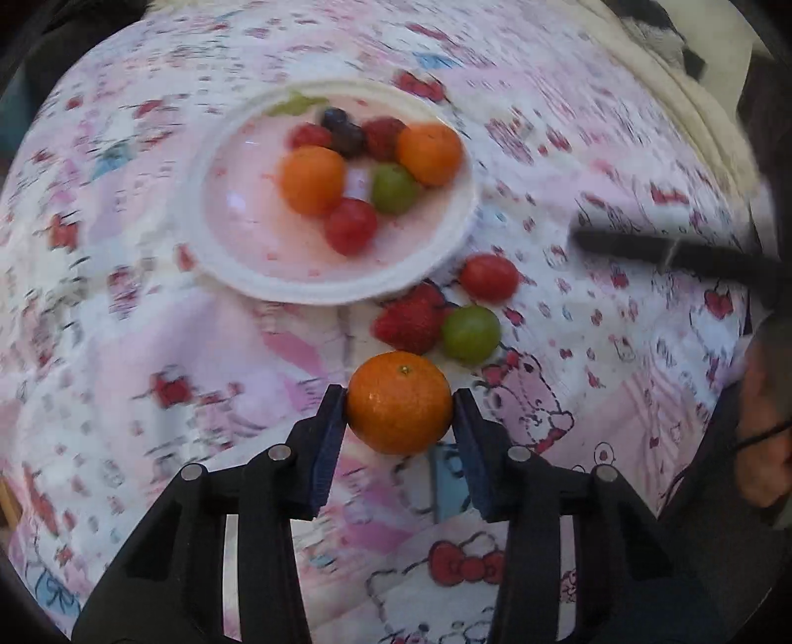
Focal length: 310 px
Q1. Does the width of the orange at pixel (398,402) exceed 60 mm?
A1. No.

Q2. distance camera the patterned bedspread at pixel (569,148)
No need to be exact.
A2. ~230 mm.

